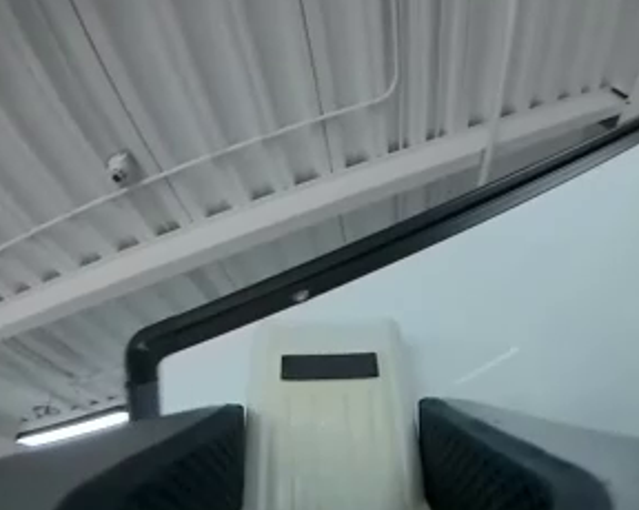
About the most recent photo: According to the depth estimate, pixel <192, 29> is 1.03 m from the camera.
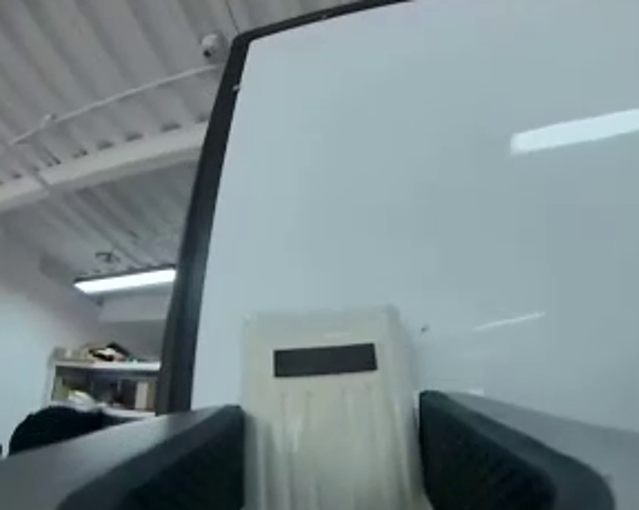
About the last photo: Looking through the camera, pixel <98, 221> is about 2.48 m away.
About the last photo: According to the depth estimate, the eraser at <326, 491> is 0.10 m from the camera.
